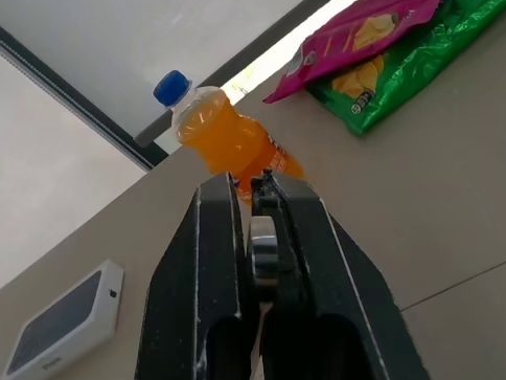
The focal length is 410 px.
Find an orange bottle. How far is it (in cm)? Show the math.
Position in the image: (233, 142)
Opposite edges: (204, 158), (243, 116)
Apparent size = √((243 - 204)² + (158 - 116)²) = 57 px
Actual size ≈ 4.9 cm
Depth = focal length · actual size / apparent size = 410 · 4.9 / 57 = 35.2 cm
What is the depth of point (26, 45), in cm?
76.4
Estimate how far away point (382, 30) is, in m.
0.38
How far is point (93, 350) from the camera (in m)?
0.44
